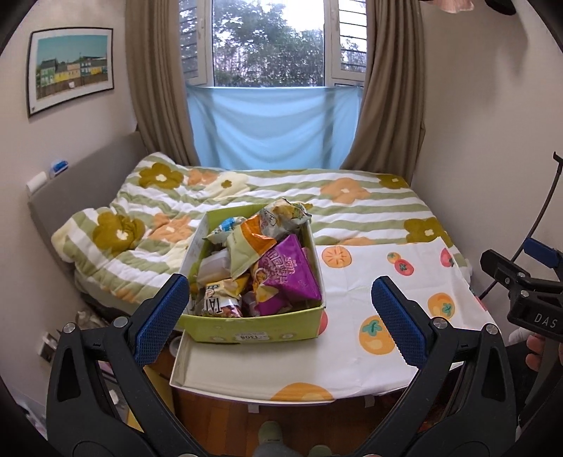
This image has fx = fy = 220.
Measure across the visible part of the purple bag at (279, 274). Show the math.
Physical size ≈ 10.9 cm
Opposite edges: (253, 282), (309, 265)
Apparent size = √((309 − 253)² + (282 − 265)²) = 59 px
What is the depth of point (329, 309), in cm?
44.3
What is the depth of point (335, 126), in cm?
153.3
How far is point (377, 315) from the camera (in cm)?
41.9
